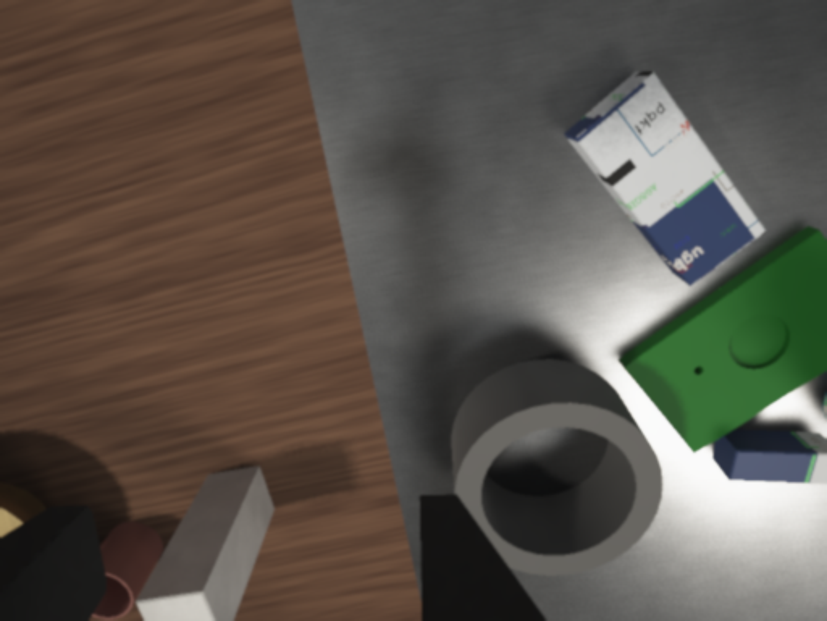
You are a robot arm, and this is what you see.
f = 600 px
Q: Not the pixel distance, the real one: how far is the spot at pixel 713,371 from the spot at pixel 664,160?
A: 0.118 m.
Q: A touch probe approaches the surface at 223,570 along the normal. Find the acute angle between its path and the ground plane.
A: 0 degrees.
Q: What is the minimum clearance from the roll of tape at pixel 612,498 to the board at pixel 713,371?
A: 0.010 m.
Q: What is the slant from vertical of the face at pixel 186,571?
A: 0 degrees.
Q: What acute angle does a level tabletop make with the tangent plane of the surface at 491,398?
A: 90 degrees.
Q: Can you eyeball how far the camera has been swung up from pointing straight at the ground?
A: 20 degrees.
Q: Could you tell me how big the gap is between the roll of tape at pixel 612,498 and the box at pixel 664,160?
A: 0.065 m.
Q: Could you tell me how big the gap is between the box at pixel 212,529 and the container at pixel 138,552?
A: 0.045 m.
